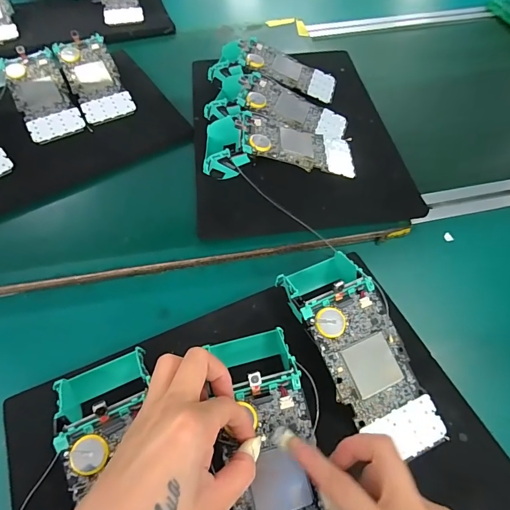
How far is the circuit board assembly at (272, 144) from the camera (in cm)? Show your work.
Edges: (205, 145), (348, 144)
Physical span ~ 16.4 cm
Span in the image = sqrt((348 - 205)**2 + (145 - 144)**2) = 143 px
Focal length ~ 370 px
Distance = focal length * physical span / span in the image = 370 * 16.4 / 143 = 42.4 cm
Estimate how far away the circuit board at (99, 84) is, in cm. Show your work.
Edges: (72, 30), (114, 119)
Physical span ~ 13.7 cm
Span in the image = sqrt((114 - 72)**2 + (119 - 30)**2) = 98 px
Distance = focal length * physical span / span in the image = 370 * 13.7 / 98 = 51.7 cm
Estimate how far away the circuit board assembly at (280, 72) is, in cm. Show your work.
Edges: (219, 58), (336, 82)
Physical span ~ 16.7 cm
Span in the image = sqrt((336 - 219)**2 + (82 - 58)**2) = 119 px
Distance = focal length * physical span / span in the image = 370 * 16.7 / 119 = 51.9 cm
